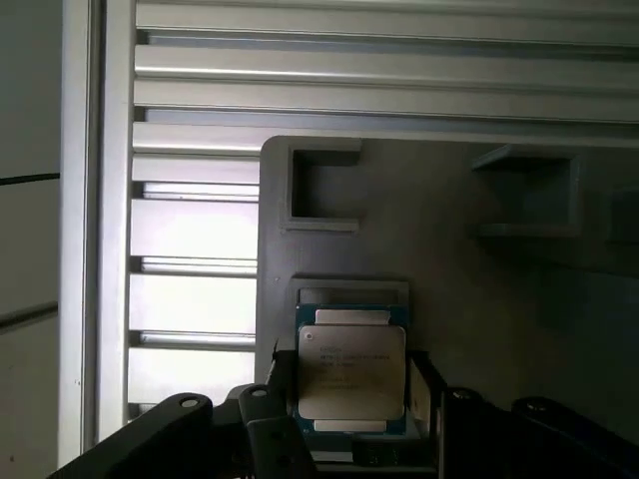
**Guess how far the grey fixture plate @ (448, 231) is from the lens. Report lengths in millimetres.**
200 millimetres

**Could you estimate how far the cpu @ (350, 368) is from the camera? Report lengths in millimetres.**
154 millimetres

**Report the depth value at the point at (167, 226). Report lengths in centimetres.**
21 centimetres

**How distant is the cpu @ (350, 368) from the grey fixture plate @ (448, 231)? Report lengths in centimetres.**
9 centimetres

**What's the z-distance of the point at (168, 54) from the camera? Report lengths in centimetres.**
20 centimetres

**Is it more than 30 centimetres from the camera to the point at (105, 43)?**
no

